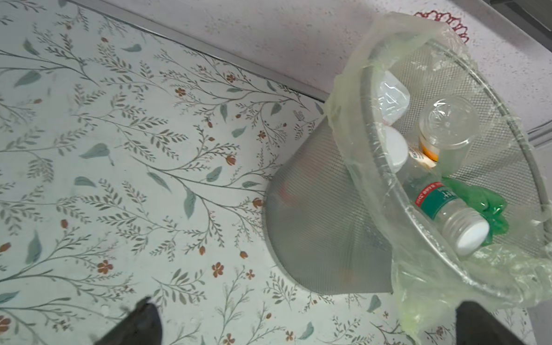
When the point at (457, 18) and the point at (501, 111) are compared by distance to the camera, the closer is the point at (501, 111).
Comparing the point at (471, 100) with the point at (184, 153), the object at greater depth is the point at (184, 153).
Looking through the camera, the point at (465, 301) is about 9.2 cm away.
